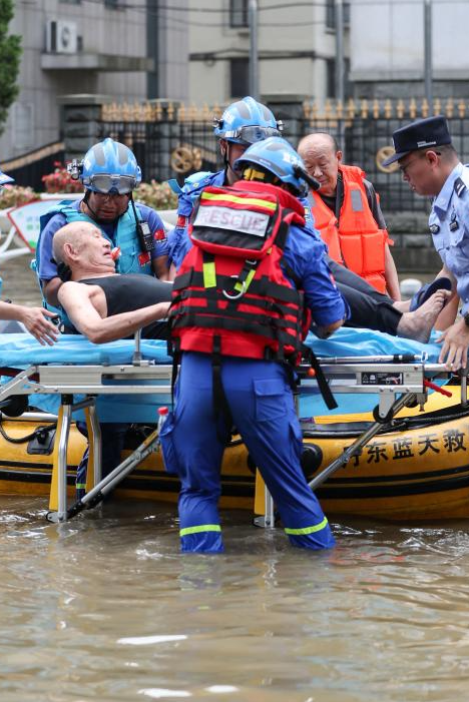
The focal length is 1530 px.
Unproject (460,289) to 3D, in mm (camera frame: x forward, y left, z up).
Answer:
(6448, -954, 258)

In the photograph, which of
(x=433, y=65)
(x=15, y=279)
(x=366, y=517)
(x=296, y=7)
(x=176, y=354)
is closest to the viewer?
(x=176, y=354)

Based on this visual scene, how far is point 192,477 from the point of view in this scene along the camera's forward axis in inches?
237

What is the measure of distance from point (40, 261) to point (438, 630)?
2.97 metres

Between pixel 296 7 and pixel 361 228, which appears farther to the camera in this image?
pixel 296 7

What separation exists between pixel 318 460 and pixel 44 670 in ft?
8.78

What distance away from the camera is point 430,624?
207 inches

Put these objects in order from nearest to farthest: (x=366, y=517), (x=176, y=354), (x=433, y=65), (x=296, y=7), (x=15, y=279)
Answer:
1. (x=176, y=354)
2. (x=366, y=517)
3. (x=15, y=279)
4. (x=433, y=65)
5. (x=296, y=7)

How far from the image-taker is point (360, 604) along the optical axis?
218 inches

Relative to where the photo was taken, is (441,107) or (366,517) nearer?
(366,517)

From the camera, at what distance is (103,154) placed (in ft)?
23.5

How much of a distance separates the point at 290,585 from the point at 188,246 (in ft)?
5.37

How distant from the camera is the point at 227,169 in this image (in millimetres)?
6763

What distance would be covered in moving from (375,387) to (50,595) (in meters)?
1.65

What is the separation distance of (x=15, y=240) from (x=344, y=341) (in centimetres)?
1504

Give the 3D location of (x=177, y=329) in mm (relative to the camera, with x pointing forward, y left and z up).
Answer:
(5952, 221, 82)

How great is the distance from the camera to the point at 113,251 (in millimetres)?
7223

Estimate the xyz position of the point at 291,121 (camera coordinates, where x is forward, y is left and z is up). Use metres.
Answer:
(22.97, -0.86, 3.47)

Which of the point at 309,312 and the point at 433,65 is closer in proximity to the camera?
the point at 309,312

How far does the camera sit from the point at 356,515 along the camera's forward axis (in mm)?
7393

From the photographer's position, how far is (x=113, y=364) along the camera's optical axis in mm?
6665

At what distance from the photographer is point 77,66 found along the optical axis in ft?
115

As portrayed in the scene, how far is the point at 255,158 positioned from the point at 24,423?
2915mm
